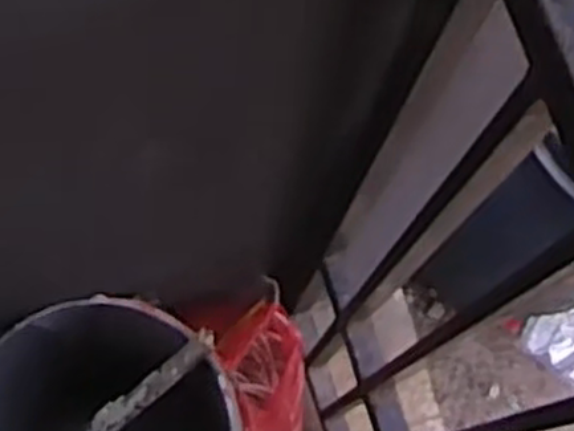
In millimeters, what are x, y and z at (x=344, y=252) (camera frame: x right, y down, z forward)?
(66, 44, 1161)

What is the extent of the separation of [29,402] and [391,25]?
37.1 centimetres

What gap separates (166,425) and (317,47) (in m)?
0.323

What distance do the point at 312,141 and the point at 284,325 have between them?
1.838 ft

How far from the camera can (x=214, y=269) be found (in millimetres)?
1258

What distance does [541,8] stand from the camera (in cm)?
49.2

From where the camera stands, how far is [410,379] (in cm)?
161.3

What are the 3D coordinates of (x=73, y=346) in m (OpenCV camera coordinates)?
(-0.151, 0.093, 0.678)

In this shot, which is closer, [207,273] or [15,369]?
[15,369]

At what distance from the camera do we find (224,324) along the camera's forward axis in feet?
4.327

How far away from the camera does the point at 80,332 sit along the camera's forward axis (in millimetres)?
666

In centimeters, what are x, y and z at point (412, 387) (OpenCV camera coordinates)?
(20.4, 28.3, 161.4)

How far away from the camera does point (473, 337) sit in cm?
186.5

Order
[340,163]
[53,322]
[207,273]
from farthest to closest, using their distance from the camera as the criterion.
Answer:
[207,273] → [340,163] → [53,322]

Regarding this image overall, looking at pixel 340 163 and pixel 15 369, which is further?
pixel 340 163

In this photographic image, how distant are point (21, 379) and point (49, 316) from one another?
0.205ft

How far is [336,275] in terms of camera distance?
1.169m

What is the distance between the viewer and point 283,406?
1.384 metres

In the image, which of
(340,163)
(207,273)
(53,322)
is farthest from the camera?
(207,273)

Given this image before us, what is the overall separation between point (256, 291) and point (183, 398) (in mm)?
538

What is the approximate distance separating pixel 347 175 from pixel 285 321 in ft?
1.434

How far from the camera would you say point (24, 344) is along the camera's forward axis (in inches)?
25.31
